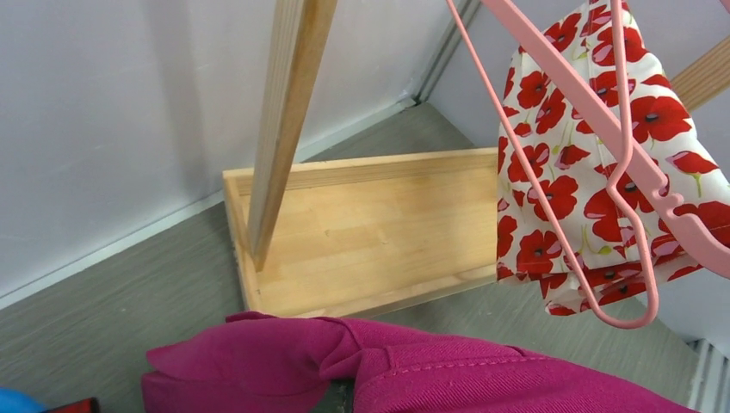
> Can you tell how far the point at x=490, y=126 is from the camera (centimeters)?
about 64.2 cm
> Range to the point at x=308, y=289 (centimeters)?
about 44.7 cm
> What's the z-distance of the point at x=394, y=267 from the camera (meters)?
about 0.495 m
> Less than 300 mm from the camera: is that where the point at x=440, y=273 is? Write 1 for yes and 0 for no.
0
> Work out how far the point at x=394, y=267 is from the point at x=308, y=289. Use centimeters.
about 11.9 cm
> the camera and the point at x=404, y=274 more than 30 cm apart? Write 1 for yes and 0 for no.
1
